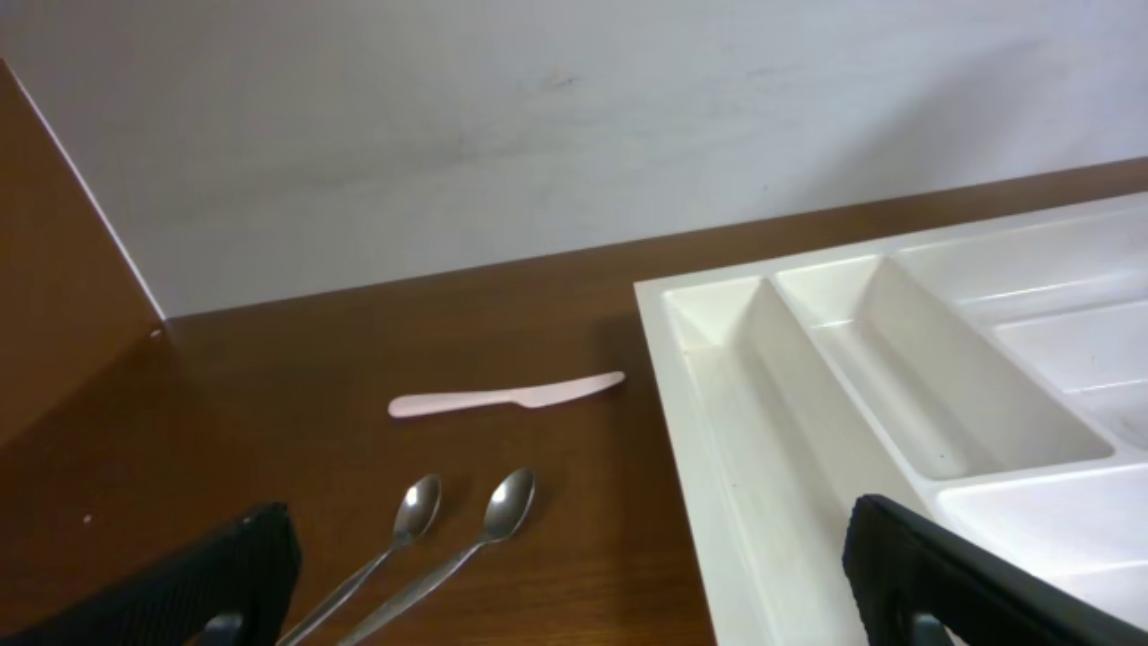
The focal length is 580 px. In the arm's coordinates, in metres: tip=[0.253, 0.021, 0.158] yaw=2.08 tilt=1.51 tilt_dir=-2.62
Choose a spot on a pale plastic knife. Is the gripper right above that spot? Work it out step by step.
Pale plastic knife: at (544, 395)
Spot straight below the gripper: below the image
Error right in the image ≈ -0.054 m
Error up in the image ≈ 0.266 m
Image right, in the arm's axes = (cos(yaw), sin(yaw)) = (cos(2.08), sin(2.08)) = (-0.487, 0.873)
Image up, in the arm's axes = (-sin(yaw), cos(yaw)) = (-0.873, -0.487)
Move = error right × image right + error up × image up = -0.054 × (-0.487, 0.873) + 0.266 × (-0.873, -0.487) = (-0.206, -0.177) m
New position = tip + move = (0.253, 0.021) + (-0.206, -0.177) = (0.047, -0.156) m
Length of the move = √((-0.206)² + (-0.177)²) = 0.272 m
Lined up (within 0.02 m)? 0.272 ≥ 0.02, so no
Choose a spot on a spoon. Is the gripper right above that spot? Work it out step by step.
Spoon: at (420, 501)
Spot straight below the gripper: below the image
Error right in the image ≈ -0.120 m
Error up in the image ≈ 0.171 m
Image right, in the arm's axes = (cos(yaw), sin(yaw)) = (cos(2.08), sin(2.08)) = (-0.487, 0.873)
Image up, in the arm's axes = (-sin(yaw), cos(yaw)) = (-0.873, -0.487)
Move = error right × image right + error up × image up = -0.120 × (-0.487, 0.873) + 0.171 × (-0.873, -0.487) = (-0.091, -0.188) m
New position = tip + move = (0.253, 0.021) + (-0.091, -0.188) = (0.162, -0.167) m
Length of the move = √((-0.091)² + (-0.188)²) = 0.209 m
Lined up (within 0.02 m)? 0.209 ≥ 0.02, so no
